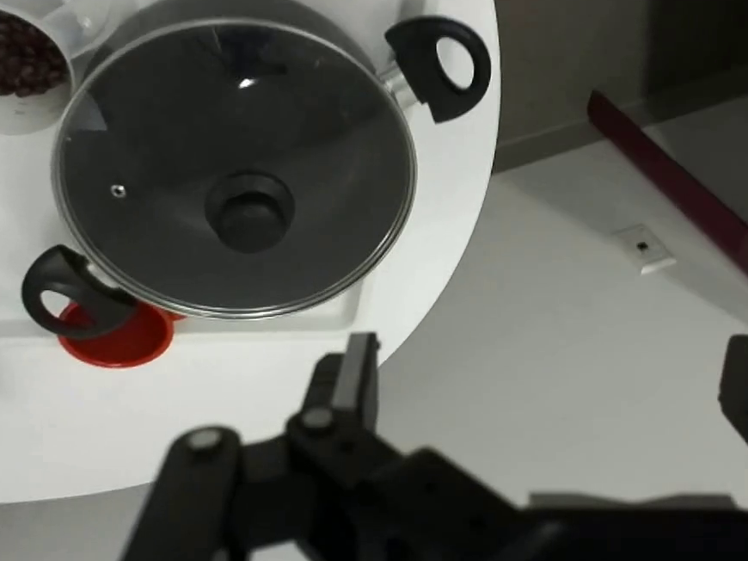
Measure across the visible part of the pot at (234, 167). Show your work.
Physical size ≈ 23.7 cm
Edges: (54, 148), (412, 200)
Apparent size = √((412 - 54)² + (200 - 148)²) = 362 px
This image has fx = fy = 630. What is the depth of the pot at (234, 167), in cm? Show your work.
Depth = focal length · physical size / apparent size = 630 · 23.7 / 362 = 41.2 cm
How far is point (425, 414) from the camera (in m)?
0.921
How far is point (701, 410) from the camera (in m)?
0.881
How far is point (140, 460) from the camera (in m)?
0.771
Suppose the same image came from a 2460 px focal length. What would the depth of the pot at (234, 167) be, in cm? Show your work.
Depth = focal length · physical size / apparent size = 2460 · 23.7 / 362 = 161.1 cm
